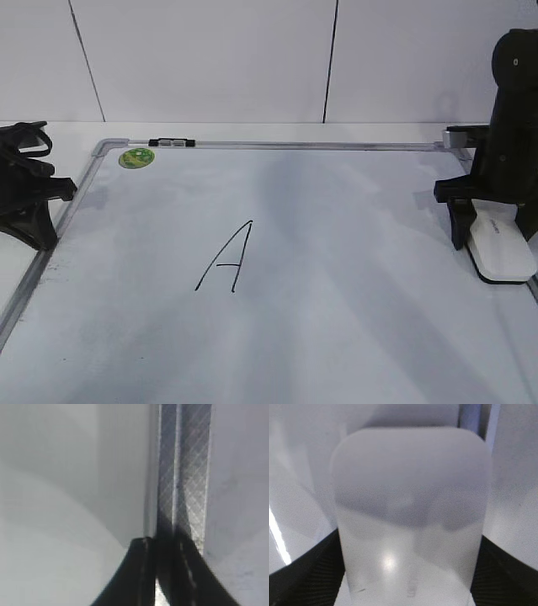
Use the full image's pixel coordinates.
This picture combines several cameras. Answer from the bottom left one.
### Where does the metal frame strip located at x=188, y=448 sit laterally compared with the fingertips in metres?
Right: 0.007 meters

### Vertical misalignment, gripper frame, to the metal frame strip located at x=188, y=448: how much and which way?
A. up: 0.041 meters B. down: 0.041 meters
A

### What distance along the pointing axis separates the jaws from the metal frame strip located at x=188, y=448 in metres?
0.005 meters

